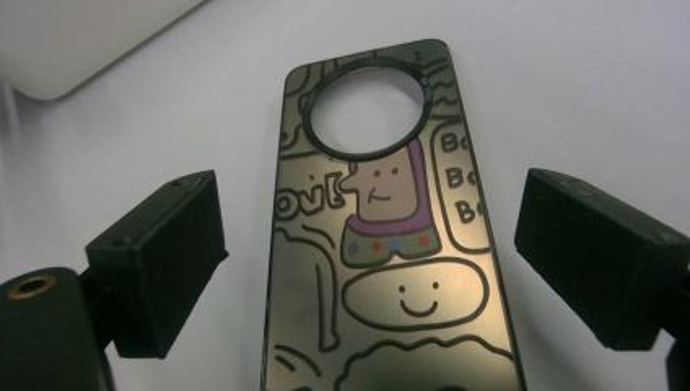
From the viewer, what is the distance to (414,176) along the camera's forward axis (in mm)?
130

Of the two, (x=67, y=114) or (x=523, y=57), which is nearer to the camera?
(x=523, y=57)

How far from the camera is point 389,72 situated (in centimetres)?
17.1

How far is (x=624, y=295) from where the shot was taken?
6.8cm

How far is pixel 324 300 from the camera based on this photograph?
117 mm

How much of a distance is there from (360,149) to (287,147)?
32 millimetres

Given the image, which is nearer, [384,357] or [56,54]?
[384,357]

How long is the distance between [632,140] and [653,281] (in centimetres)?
8.4

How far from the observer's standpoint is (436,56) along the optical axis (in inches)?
6.11

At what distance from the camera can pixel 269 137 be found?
171 millimetres

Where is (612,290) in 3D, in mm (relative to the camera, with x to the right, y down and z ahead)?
(54, 19, 71)

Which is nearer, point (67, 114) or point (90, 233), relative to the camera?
point (90, 233)

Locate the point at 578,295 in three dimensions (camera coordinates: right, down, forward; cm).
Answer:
(5.3, 2.2, 7.9)

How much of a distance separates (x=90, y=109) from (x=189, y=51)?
0.071 meters

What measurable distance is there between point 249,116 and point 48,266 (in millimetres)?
120

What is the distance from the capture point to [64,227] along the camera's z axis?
0.177 m

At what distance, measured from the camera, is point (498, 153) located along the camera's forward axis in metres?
0.137

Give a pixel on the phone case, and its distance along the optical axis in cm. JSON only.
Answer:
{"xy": [391, 269], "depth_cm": 11.7}
